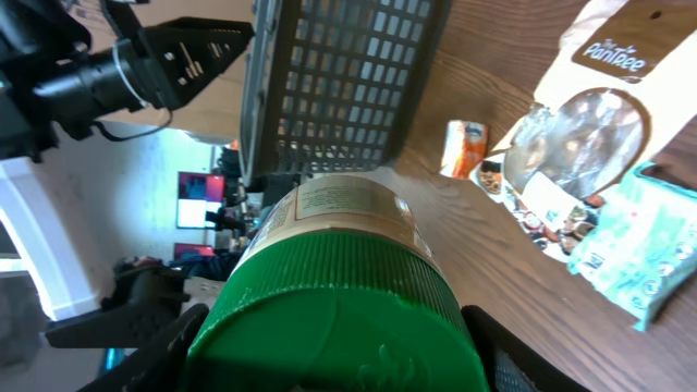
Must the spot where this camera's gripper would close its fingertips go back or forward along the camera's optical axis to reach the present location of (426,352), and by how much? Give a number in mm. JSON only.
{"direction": "back", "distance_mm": 19}

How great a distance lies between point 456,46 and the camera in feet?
1.79

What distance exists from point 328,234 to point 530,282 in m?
0.38

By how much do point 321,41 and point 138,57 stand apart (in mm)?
267

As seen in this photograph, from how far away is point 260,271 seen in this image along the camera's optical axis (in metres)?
0.08

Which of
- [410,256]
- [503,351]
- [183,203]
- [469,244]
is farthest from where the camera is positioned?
[183,203]

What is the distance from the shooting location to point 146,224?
3355mm

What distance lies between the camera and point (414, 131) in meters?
0.64

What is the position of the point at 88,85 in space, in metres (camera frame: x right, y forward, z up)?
(-0.235, 0.320, 0.100)

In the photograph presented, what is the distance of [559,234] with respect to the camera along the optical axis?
1.113 ft

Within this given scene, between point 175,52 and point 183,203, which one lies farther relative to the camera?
point 183,203

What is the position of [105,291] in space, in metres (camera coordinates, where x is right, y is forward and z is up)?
(-0.278, 0.404, -0.112)

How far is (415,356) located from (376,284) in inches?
0.72

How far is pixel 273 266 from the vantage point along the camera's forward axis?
8.3 centimetres

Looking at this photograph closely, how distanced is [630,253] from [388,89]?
0.41 metres

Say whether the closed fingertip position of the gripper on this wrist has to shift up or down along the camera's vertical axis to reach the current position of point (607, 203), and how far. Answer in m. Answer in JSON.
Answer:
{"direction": "up", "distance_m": 0.027}

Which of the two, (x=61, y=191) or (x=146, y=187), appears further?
(x=146, y=187)

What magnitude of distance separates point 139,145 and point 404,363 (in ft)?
12.35

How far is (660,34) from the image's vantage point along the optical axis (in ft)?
0.90

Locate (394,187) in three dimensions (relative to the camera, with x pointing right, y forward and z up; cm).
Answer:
(9.5, 68.4, 1.3)

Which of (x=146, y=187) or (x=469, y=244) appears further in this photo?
(x=146, y=187)

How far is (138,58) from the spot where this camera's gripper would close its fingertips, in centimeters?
31.1

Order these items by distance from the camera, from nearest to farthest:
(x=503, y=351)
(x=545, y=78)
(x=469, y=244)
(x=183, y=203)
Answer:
(x=503, y=351), (x=545, y=78), (x=469, y=244), (x=183, y=203)

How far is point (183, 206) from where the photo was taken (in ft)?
10.65

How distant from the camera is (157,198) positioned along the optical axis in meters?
3.36

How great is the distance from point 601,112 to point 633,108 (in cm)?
2.2

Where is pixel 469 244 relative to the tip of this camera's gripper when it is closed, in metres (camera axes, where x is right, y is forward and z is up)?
(0.172, 0.390, -0.034)
